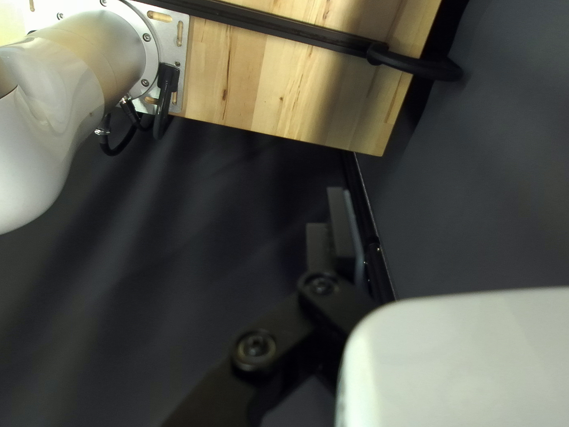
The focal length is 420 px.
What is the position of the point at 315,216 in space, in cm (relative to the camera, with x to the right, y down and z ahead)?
(5.9, 0.6, 78.7)

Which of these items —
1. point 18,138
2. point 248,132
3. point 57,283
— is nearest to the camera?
point 18,138

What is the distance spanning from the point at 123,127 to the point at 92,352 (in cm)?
30.3

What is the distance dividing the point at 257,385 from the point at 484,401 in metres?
0.046

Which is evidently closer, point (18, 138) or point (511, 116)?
point (18, 138)

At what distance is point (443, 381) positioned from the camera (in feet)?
0.212

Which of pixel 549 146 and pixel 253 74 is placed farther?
pixel 253 74

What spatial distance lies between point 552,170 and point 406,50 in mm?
223

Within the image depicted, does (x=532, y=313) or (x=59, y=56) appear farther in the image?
(x=59, y=56)

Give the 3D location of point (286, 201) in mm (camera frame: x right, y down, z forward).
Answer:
(5, -22, 803)

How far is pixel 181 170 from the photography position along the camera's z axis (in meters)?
0.813

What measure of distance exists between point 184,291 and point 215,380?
56.5 cm

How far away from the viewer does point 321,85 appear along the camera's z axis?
0.541 metres

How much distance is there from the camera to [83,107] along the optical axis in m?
0.356

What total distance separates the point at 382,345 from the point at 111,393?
0.540 meters

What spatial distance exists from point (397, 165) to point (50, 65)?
1.818 ft

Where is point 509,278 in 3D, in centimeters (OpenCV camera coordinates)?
(24.6, 7.0, 45.1)

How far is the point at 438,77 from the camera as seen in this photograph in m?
0.491

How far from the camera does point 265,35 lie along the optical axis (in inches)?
19.98

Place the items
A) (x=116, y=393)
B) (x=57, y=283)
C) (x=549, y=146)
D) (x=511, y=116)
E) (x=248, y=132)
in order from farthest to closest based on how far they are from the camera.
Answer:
(x=248, y=132), (x=57, y=283), (x=116, y=393), (x=511, y=116), (x=549, y=146)

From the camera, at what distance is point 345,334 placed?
0.091m

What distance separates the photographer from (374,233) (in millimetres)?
786

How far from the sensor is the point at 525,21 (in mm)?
456
